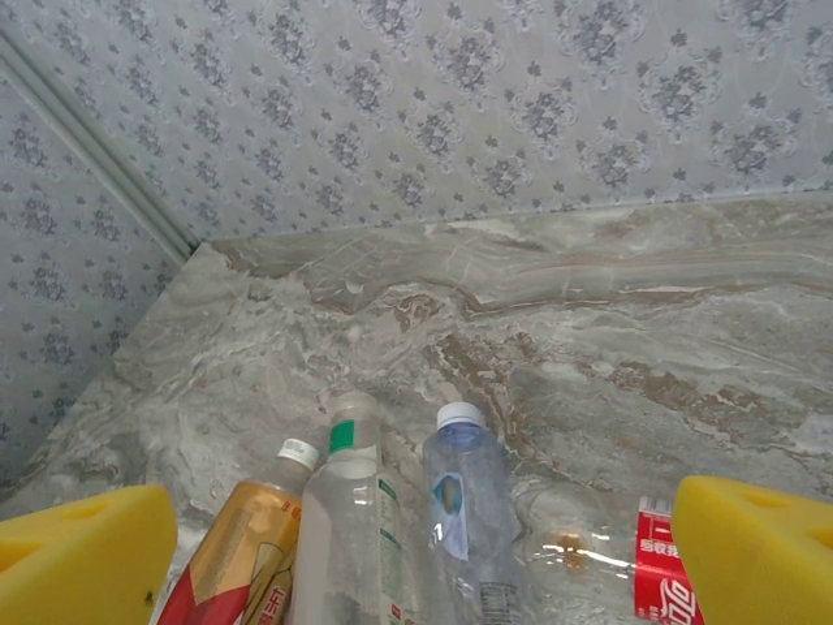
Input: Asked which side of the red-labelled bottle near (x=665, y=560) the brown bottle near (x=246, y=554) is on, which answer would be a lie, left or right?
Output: right
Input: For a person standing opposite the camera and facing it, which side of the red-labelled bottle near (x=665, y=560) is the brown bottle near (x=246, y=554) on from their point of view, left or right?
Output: right
